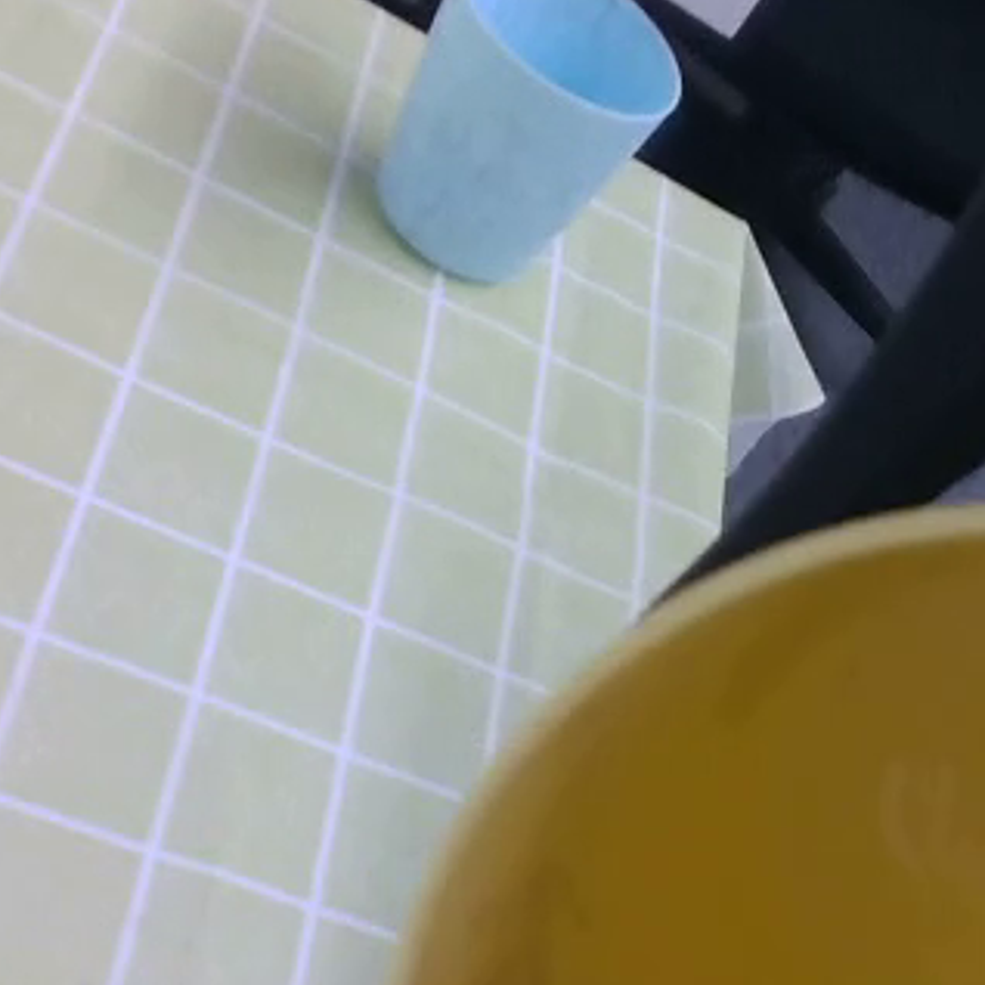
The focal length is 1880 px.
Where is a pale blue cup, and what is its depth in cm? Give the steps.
Position in the image: (534, 106)
Opposite edges: (429, 43), (600, 191)
Span in the image = sqrt((600 - 429)^2 + (191 - 43)^2) = 226 px
True span ≈ 8.8 cm
Depth = focal length * true span / span in the image = 1880 * 8.8 / 226 = 73.2 cm
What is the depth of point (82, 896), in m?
0.510
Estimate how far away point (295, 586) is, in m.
0.632
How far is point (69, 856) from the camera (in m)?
0.515
